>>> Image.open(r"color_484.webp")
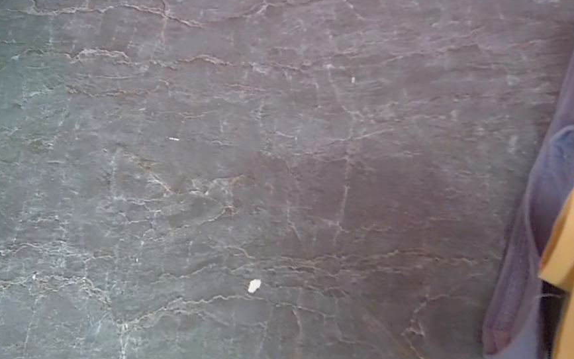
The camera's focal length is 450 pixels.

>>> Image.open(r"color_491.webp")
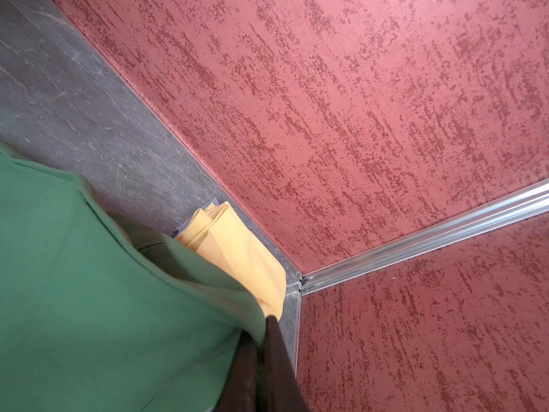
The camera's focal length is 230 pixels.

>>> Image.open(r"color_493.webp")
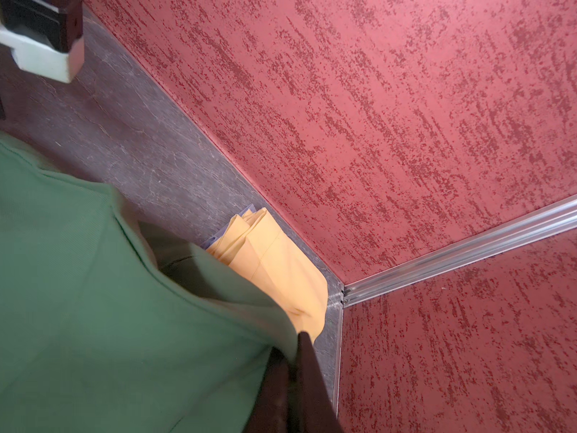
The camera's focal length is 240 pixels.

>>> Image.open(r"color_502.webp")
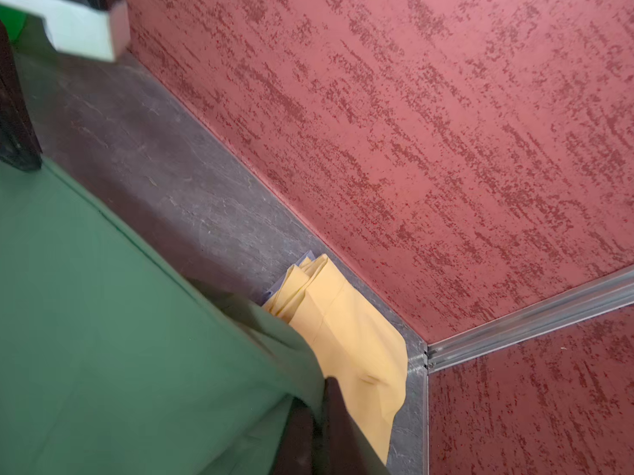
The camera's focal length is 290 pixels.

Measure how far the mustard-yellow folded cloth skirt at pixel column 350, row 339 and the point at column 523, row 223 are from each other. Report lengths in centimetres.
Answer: 31.0
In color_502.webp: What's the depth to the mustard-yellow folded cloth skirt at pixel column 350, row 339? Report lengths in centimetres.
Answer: 35.9
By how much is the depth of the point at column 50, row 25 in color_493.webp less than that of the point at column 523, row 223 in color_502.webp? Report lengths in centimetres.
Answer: 29.9
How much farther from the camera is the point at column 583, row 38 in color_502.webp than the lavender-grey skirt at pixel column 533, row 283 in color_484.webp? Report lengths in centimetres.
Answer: 11.4
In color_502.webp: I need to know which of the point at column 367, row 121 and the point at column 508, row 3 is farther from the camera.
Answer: point at column 367, row 121
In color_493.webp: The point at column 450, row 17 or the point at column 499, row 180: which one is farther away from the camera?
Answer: point at column 499, row 180
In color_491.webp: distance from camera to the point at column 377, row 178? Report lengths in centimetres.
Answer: 47.4
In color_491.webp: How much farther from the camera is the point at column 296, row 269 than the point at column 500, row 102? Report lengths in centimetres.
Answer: 22.3
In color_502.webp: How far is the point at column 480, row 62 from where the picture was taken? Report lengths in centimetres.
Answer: 35.1
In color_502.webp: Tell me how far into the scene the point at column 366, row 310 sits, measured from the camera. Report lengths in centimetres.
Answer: 40.5
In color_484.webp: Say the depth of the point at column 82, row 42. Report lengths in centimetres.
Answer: 30.8
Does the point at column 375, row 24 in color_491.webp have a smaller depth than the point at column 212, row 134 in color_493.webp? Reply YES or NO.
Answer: YES
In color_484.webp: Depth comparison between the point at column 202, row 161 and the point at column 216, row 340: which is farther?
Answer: point at column 202, row 161
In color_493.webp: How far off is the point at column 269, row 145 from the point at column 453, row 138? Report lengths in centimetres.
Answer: 31.9
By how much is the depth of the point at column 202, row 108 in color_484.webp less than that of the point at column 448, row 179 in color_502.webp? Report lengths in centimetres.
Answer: 15.7
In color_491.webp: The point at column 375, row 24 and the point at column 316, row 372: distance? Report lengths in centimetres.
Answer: 58.9
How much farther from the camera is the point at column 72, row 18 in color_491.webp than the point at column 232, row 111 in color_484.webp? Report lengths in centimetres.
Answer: 12.0
